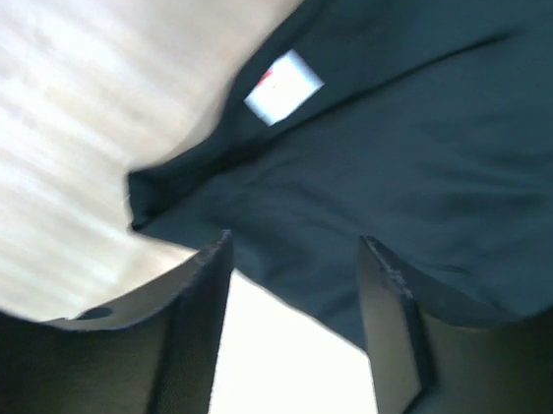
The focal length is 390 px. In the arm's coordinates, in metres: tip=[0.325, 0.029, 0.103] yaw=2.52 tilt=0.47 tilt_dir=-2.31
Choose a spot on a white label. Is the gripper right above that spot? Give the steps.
White label: pixel (288, 83)
Spot straight below the gripper: (289, 162)
Offset right in the picture ~ 0.001 m
Offset up in the picture ~ 0.046 m
Picture right, in the arm's axes = (cos(yaw), sin(yaw)) = (cos(2.52), sin(2.52)) = (-0.813, 0.582)
Picture up, in the arm's axes = (-sin(yaw), cos(yaw)) = (-0.582, -0.813)
Move = offset right * picture right + offset up * picture up = 0.001 * (-0.813, 0.582) + 0.046 * (-0.582, -0.813) = (-0.028, -0.037) m
New position = tip + move = (0.325, 0.029) + (-0.028, -0.037) = (0.297, -0.008) m
Distance to move = sqrt((-0.028)**2 + (-0.037)**2) = 0.046 m
Lined up (within 0.02 m)? 0.046 >= 0.02, so no
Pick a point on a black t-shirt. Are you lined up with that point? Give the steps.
Black t-shirt: pixel (457, 135)
Spot straight below the gripper: (289, 162)
Offset right in the picture ~ 0.104 m
Offset up in the picture ~ 0.015 m
Picture right, in the arm's axes = (cos(yaw), sin(yaw)) = (cos(2.52), sin(2.52)) = (-0.813, 0.582)
Picture up, in the arm's axes = (-sin(yaw), cos(yaw)) = (-0.582, -0.813)
Move = offset right * picture right + offset up * picture up = 0.104 * (-0.813, 0.582) + 0.015 * (-0.582, -0.813) = (-0.093, 0.048) m
New position = tip + move = (0.325, 0.029) + (-0.093, 0.048) = (0.232, 0.077) m
Distance to move = sqrt((-0.093)**2 + 0.048**2) = 0.105 m
Lined up (within 0.02 m)? 0.105 >= 0.02, so no
